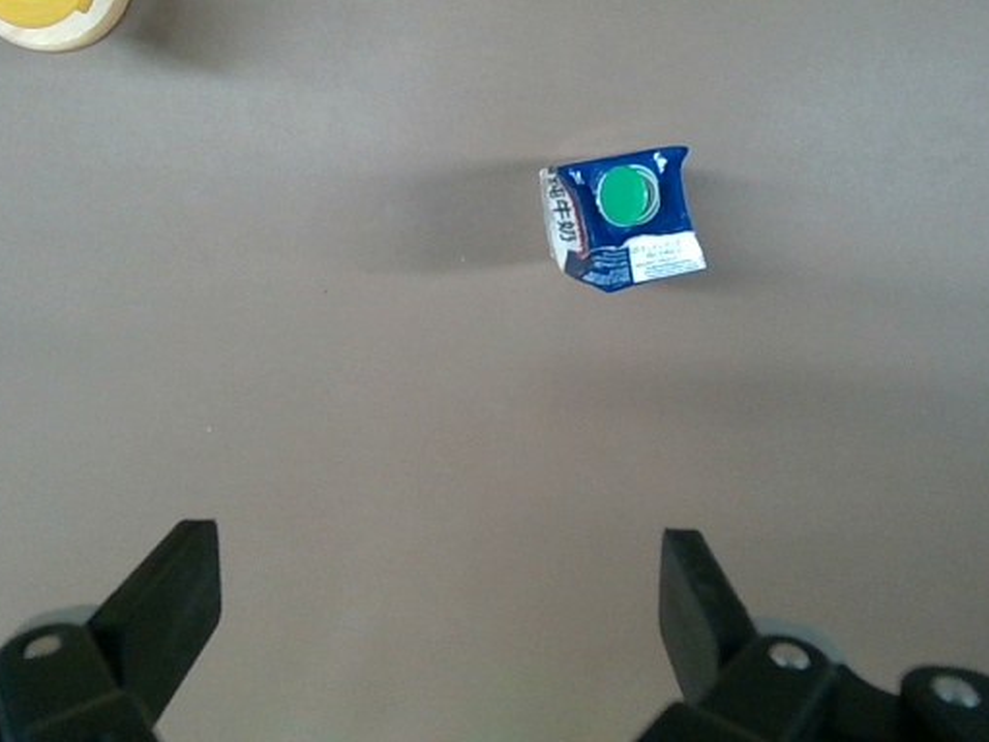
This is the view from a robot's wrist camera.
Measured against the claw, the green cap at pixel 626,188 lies right.
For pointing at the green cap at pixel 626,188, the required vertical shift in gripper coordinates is up.
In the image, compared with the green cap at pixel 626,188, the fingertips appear lower.
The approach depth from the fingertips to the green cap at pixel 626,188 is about 237 mm.
